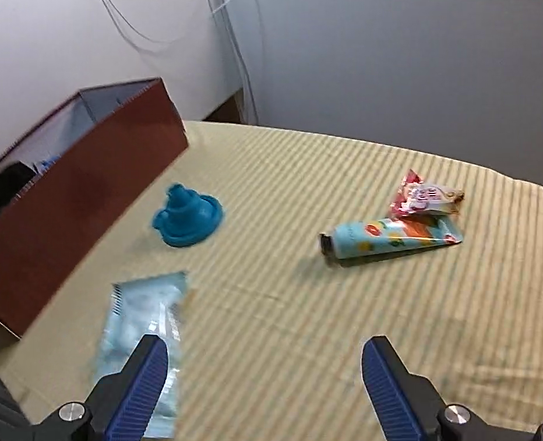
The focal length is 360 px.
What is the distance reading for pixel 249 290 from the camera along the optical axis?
0.906ft

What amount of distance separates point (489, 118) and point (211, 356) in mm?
649

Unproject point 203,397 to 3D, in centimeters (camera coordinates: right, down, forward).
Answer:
(-4.6, 12.0, 22.1)

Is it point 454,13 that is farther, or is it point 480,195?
point 454,13

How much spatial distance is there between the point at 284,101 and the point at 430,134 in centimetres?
34.6

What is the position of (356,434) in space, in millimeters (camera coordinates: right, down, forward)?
(52, 128, 184)

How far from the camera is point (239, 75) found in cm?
81.9

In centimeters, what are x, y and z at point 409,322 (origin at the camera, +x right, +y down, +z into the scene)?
(9.7, 7.0, 22.9)

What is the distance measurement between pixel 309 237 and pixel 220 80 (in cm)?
59.0

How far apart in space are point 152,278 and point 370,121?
615 millimetres

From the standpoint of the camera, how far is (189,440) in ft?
0.655

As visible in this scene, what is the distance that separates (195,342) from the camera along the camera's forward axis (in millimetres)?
252

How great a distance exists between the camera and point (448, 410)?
67 mm

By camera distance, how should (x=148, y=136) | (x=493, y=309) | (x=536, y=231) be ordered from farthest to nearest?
(x=148, y=136)
(x=536, y=231)
(x=493, y=309)

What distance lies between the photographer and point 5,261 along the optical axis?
250 millimetres

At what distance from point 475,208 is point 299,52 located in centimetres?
55.7

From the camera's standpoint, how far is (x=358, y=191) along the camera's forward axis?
1.079 ft

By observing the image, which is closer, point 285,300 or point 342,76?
point 285,300

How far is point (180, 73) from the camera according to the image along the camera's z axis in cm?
65.7

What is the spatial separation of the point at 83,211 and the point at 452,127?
26.02 inches

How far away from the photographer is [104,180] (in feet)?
1.102

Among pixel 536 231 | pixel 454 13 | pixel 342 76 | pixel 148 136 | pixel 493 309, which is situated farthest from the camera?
pixel 342 76

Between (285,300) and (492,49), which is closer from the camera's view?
(285,300)
